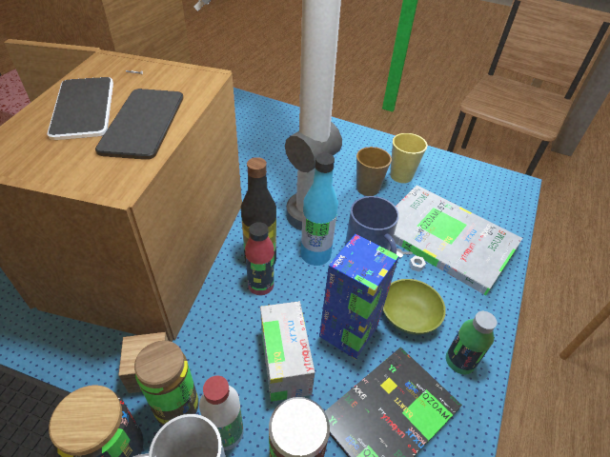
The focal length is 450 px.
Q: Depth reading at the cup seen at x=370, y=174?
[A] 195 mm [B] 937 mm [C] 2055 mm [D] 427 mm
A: B
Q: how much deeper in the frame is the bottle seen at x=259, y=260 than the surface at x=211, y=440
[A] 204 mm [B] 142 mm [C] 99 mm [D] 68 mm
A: B
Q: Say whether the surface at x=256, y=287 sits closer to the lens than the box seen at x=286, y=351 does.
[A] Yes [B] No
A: B
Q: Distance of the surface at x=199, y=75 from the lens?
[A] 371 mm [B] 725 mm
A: B
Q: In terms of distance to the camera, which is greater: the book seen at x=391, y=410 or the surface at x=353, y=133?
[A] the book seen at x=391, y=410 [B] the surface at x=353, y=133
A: B
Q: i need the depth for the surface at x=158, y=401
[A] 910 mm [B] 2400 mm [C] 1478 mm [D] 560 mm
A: D
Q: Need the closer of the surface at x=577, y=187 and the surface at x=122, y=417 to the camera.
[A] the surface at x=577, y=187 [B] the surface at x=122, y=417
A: B
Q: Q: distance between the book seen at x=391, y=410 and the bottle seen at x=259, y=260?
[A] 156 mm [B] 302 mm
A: B
